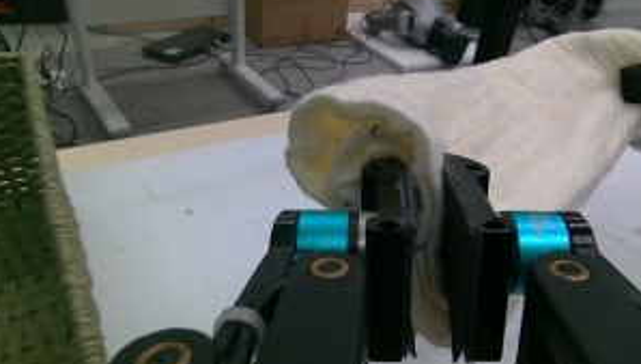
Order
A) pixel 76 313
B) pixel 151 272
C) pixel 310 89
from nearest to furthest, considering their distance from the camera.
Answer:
pixel 76 313, pixel 151 272, pixel 310 89

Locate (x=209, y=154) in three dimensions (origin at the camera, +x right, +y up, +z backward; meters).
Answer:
(-0.105, 0.027, -0.465)

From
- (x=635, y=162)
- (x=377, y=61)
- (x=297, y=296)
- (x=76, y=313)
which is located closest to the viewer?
(x=297, y=296)

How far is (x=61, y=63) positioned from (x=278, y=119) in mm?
1860

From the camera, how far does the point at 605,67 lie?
0.864 feet

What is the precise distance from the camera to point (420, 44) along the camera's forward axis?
2504 mm

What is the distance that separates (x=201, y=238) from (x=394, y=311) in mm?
307

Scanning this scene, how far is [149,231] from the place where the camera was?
0.372m

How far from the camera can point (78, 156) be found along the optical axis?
0.465m

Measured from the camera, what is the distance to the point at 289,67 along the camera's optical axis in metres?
2.278

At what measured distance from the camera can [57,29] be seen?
2465mm

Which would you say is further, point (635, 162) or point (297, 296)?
point (635, 162)

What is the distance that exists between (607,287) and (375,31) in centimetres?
274.6

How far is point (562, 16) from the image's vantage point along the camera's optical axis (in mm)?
3235

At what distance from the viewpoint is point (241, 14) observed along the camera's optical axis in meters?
1.949

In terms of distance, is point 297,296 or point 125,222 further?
point 125,222

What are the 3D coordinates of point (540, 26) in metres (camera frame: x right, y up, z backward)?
(1.597, 1.125, -3.196)

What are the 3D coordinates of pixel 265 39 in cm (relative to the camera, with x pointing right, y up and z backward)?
(-27.7, 73.6, -244.9)

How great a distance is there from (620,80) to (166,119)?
5.650ft

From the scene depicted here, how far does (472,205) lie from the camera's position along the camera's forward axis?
84 millimetres

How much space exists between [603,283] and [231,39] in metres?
2.083

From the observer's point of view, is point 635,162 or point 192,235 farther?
point 635,162

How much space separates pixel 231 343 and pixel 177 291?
0.281m
